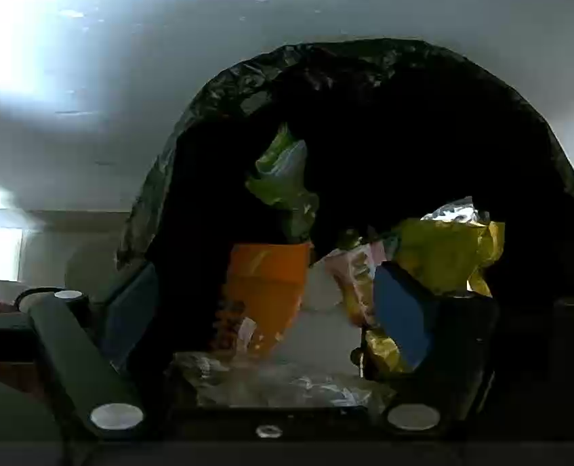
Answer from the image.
From the viewpoint of this photo, point (507, 26) is 0.292 m away.
Relative to the camera, point (394, 299) sits at a depth of 0.127 m.
In camera coordinates, point (516, 29) has a depth of 0.294 m.
The estimated depth of point (535, 122) from the camera is 0.294 m.
